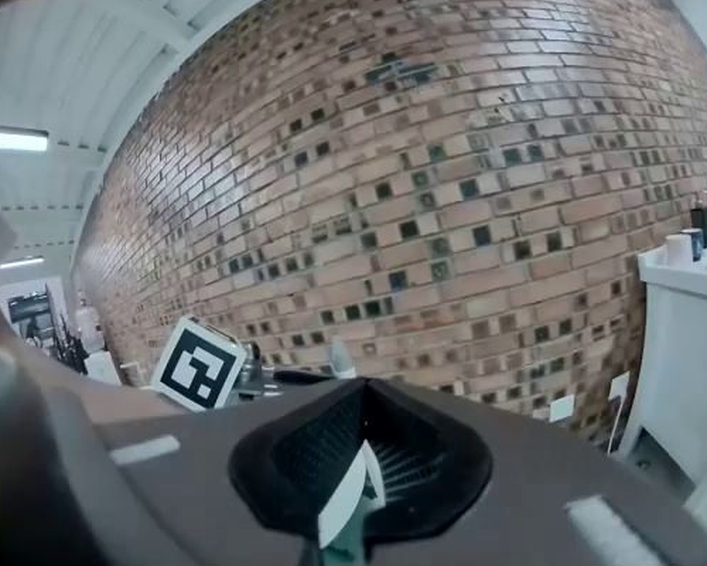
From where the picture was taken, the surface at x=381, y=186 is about 52.8 cm away.
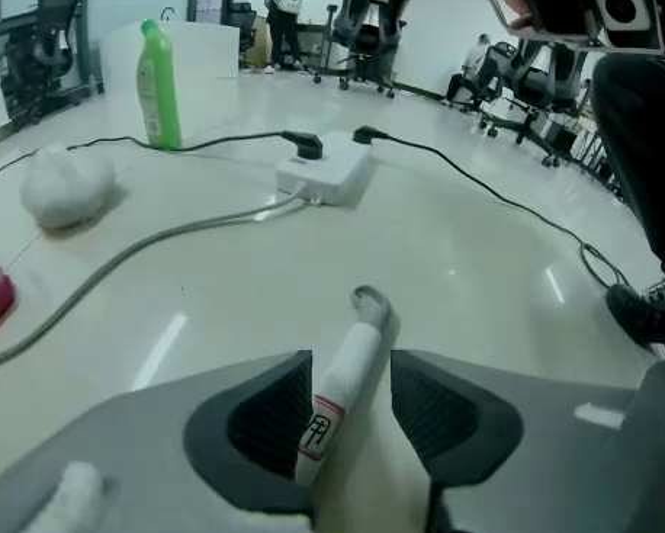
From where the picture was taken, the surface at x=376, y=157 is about 38.6 cm away.
